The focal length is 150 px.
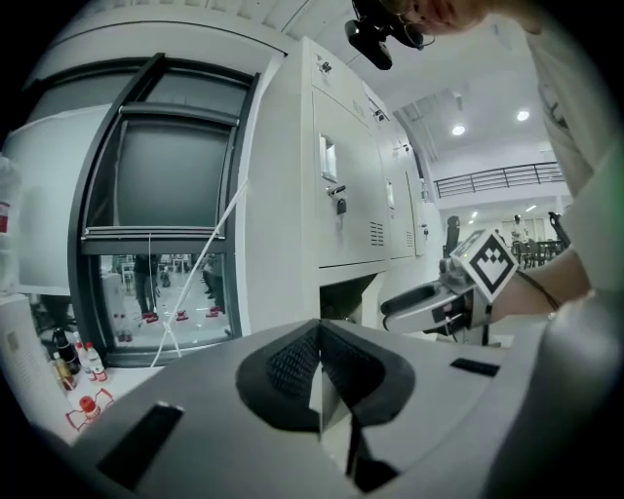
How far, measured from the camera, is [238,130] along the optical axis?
0.752 m

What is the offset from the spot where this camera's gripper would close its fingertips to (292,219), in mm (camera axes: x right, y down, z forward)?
(-43, -104, 134)

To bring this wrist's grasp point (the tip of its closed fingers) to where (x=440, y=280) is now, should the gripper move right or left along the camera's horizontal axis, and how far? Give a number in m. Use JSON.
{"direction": "right", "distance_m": 0.194}

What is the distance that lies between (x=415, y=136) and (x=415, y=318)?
19.476 ft

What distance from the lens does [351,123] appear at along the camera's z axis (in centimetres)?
34.2

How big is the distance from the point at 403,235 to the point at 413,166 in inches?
25.30

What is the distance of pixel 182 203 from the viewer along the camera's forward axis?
2.304ft

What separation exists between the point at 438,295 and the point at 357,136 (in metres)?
0.431

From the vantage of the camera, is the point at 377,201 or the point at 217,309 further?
the point at 217,309

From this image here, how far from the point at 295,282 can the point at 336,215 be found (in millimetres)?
143

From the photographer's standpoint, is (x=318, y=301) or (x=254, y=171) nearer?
(x=318, y=301)

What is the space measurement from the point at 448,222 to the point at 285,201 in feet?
8.453

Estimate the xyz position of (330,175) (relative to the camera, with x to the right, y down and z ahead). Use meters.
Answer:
(0.031, -0.143, 0.268)

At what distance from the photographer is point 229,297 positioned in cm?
75.2

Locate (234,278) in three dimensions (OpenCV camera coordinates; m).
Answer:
(-0.444, 0.161, 0.762)

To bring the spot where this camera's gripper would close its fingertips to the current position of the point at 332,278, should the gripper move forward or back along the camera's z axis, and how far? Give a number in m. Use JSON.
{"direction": "forward", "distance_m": 0.150}

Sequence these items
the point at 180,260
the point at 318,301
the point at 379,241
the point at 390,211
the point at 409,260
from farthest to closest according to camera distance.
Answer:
the point at 180,260, the point at 409,260, the point at 390,211, the point at 379,241, the point at 318,301

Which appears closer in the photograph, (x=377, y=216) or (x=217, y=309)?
(x=377, y=216)

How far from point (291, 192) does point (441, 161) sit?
704.7 cm

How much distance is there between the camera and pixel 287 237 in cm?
26.0

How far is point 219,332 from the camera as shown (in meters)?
1.019

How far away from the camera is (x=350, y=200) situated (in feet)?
1.001

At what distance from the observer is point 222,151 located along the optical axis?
0.808 metres

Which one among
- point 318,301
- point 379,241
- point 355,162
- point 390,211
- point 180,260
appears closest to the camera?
point 318,301

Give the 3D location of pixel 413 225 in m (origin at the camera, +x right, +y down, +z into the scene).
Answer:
(0.467, -0.112, 0.608)

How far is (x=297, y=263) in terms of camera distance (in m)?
0.231

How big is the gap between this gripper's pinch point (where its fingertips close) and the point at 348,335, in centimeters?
2.9
